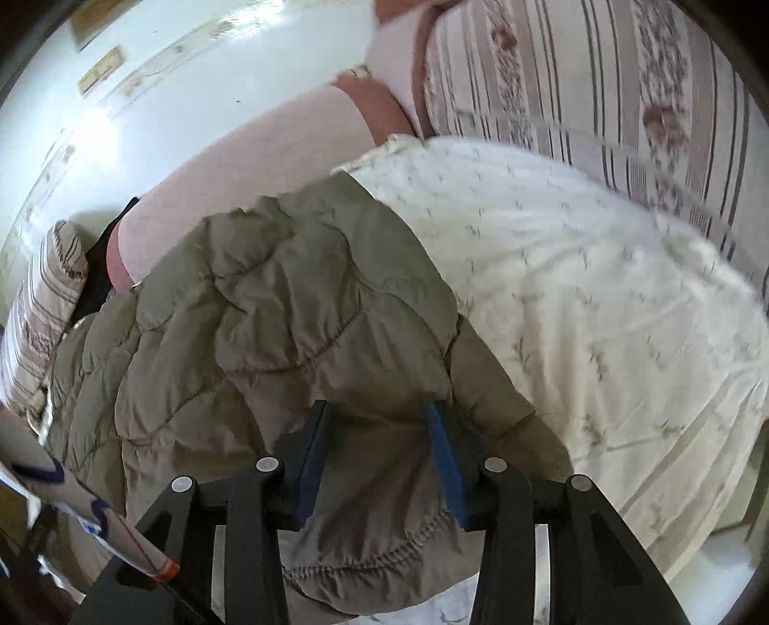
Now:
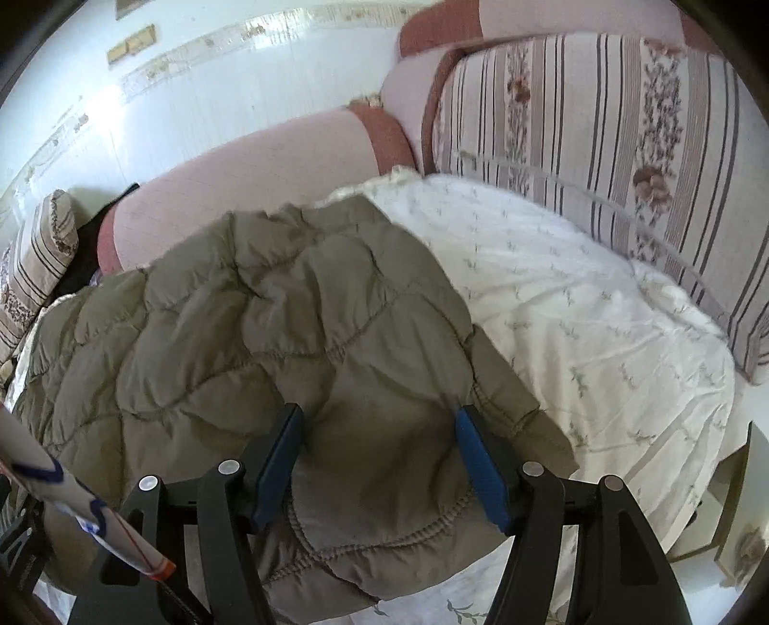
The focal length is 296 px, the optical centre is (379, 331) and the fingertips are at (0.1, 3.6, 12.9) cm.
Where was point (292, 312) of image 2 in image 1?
[261, 324]
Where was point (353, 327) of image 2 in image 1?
[324, 337]
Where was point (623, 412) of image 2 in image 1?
[648, 398]
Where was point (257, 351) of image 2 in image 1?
[229, 369]
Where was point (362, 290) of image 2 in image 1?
[333, 293]
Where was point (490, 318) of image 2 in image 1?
[497, 291]
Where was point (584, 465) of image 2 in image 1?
[598, 467]
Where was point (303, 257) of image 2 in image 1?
[276, 257]
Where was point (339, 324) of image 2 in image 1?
[309, 335]
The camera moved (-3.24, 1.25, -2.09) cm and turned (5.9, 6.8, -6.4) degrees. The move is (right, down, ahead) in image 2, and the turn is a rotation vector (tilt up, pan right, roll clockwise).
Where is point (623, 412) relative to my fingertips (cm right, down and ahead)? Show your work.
Match in image 1: (648, 398)
Lens distortion: too large to triangulate
Depth ~ 15.3 cm
Right of the camera ~ 17.6 cm
Down from the camera ~ 5.8 cm
Offset = (right, down, depth) - fingertips = (17.6, 5.8, 15.3) - (0.1, 3.6, 12.9) = (17.5, 2.2, 2.4) cm
Would the fingertips close on that exact spot? no
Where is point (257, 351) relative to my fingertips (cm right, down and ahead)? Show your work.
Match in image 1: (229, 369)
Lens distortion: too large to triangulate
Depth ~ 14.2 cm
Right of the camera ~ -6.3 cm
Down from the camera ~ 1.0 cm
Offset = (right, down, depth) - fingertips = (-6.3, 1.0, 14.2) - (0.1, 3.6, 12.9) = (-6.4, -2.6, 1.3) cm
Would the fingertips close on that exact spot? no
